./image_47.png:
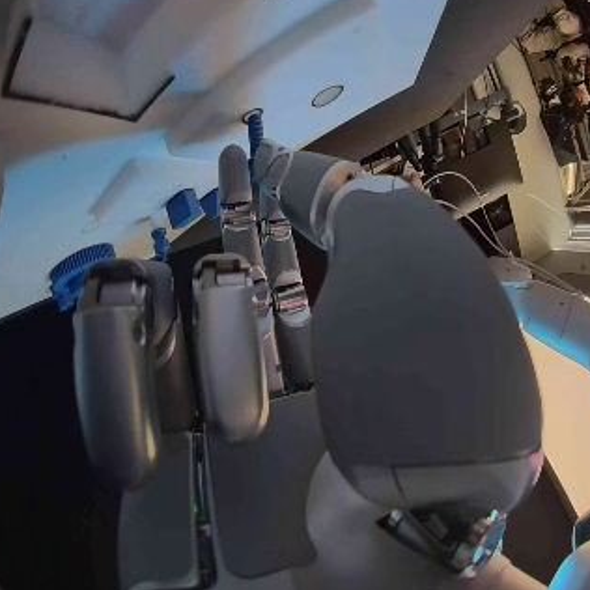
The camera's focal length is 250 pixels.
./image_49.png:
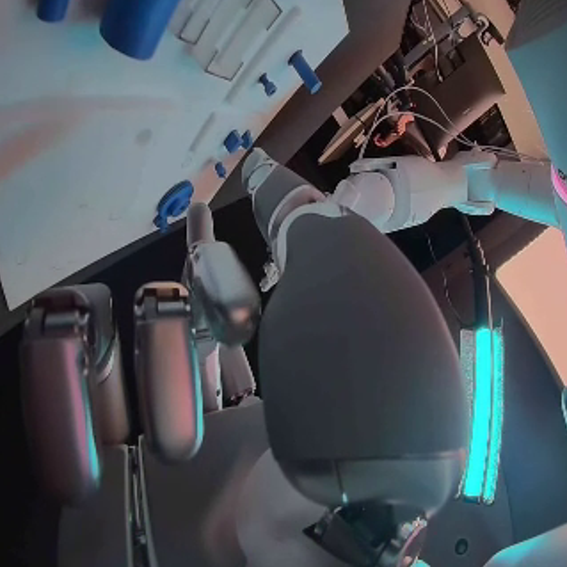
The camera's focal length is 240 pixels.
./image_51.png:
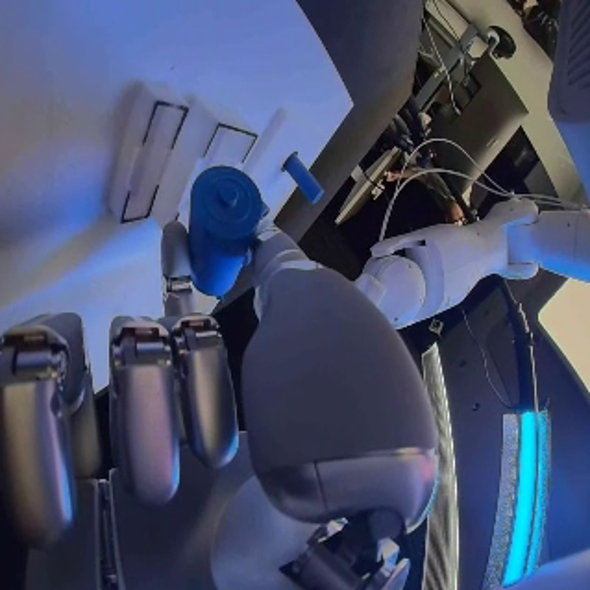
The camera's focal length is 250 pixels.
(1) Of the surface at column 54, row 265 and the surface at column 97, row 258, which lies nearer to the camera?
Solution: The surface at column 54, row 265
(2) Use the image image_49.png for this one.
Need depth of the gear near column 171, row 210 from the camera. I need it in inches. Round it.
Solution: ~12 inches
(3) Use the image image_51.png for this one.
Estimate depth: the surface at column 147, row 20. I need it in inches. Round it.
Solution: ~2 inches
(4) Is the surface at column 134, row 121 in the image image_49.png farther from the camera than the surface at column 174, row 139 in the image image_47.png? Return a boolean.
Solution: True
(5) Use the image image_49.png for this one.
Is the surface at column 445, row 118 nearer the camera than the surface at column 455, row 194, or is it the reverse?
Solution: The surface at column 455, row 194
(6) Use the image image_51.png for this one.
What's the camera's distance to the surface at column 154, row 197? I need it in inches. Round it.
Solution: ~4 inches
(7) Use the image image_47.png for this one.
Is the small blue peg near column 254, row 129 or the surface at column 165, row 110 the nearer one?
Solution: The surface at column 165, row 110
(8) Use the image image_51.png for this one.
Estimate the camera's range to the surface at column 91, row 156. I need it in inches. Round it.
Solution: ~3 inches
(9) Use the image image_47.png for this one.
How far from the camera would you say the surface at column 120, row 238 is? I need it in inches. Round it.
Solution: ~7 inches
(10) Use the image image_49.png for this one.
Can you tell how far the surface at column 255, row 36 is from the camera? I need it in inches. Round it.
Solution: ~6 inches
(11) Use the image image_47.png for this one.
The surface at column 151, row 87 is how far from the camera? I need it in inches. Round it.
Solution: ~2 inches
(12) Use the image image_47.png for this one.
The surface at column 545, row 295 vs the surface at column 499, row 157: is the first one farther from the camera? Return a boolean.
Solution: False
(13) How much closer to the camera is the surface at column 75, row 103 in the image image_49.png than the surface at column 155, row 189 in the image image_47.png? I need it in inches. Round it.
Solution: 2 inches
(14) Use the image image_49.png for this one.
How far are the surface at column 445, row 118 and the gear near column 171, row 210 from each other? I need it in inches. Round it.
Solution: ~62 inches
